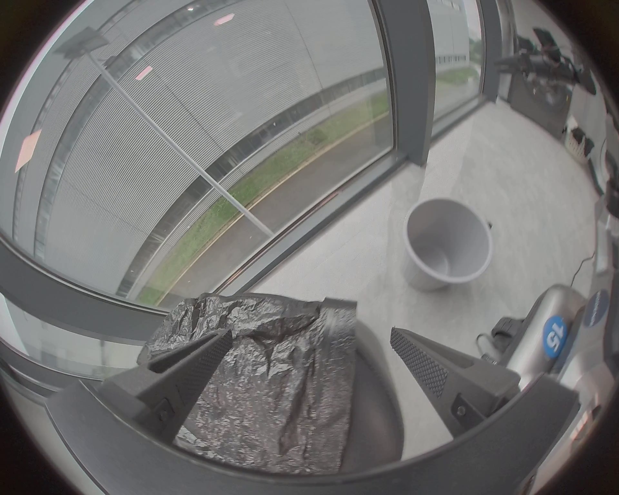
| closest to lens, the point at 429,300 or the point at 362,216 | The point at 429,300 |
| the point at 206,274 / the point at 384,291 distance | 27 inches |
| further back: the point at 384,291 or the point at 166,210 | The point at 384,291 |
